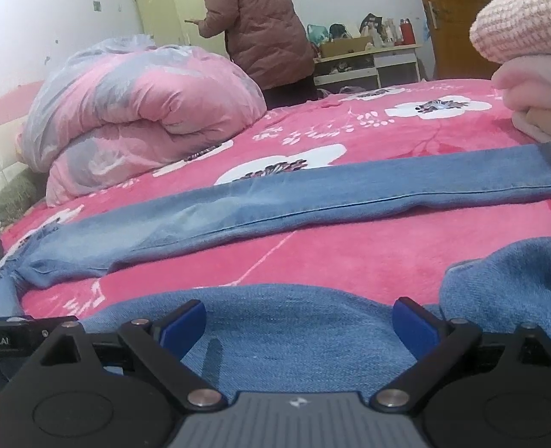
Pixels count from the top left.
### Of the spot at x=322, y=321 and the spot at x=434, y=66, which is a longer way from the camera?
the spot at x=434, y=66

### Next, the distance between the spot at x=434, y=66 and the spot at x=86, y=24. (Unit: centimetres)
roughly 236.0 cm

### Give me the depth of the spot at x=244, y=365. (Unit: centimetres)
roughly 14.3 cm

### The spot at x=390, y=296 nearer to the lens than the spot at x=414, y=29?
yes

### I'm trying to tell which is farther from the camera, the spot at x=86, y=24 or the spot at x=279, y=309.
the spot at x=86, y=24

